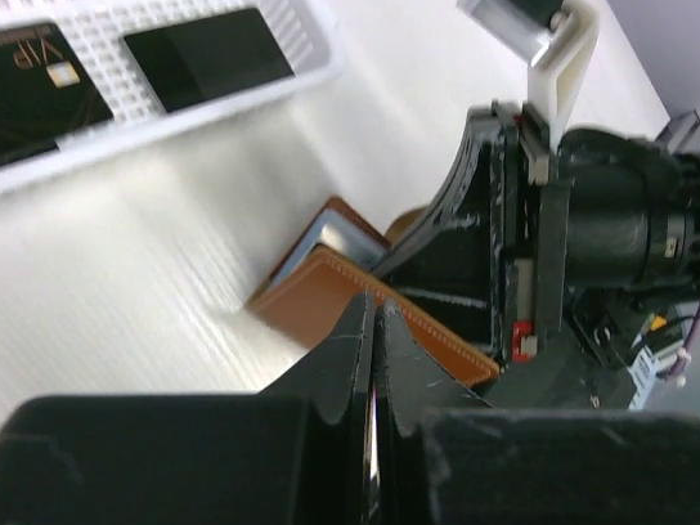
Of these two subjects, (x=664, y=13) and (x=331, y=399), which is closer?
(x=331, y=399)

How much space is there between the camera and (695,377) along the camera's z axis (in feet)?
1.55

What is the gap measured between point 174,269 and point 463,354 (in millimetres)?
143

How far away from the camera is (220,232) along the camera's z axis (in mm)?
264

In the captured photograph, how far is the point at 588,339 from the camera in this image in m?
0.39

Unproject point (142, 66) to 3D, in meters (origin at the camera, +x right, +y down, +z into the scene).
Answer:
(-0.105, -0.099, 0.253)

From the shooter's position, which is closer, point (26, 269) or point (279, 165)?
point (26, 269)

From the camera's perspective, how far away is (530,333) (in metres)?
0.21

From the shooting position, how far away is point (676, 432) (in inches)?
1.25

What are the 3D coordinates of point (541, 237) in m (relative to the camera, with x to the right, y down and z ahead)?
(0.072, -0.009, 0.186)

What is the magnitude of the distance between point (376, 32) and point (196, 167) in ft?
0.57

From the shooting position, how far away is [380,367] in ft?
0.30

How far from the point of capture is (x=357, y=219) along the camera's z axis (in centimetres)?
27.8

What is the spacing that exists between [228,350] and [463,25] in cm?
32.4

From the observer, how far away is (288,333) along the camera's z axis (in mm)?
260

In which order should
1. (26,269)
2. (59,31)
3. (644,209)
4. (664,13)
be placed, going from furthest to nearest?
1. (664,13)
2. (59,31)
3. (26,269)
4. (644,209)

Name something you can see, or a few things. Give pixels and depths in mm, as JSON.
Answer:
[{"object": "white basket", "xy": [299, 13], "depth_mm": 284}]

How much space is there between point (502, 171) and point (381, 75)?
0.614 ft
